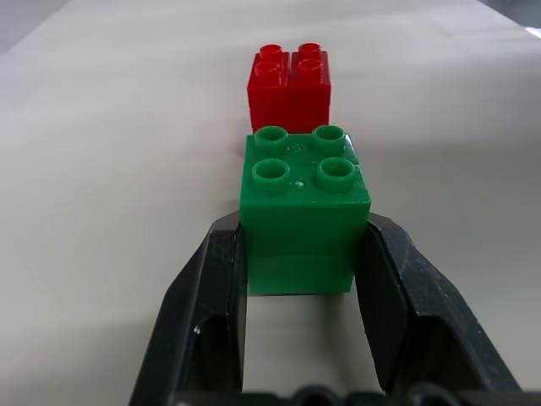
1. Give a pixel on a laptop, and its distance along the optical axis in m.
No laptop visible.
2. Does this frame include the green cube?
Yes.
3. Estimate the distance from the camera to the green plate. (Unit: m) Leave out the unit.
Not in the image.
